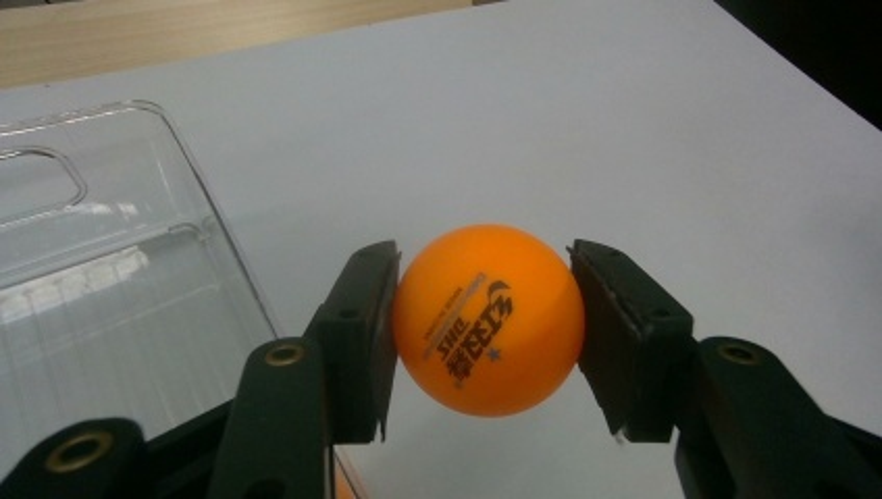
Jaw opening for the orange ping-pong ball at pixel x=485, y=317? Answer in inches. 1.4
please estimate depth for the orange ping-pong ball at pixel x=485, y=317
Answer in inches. 3.2
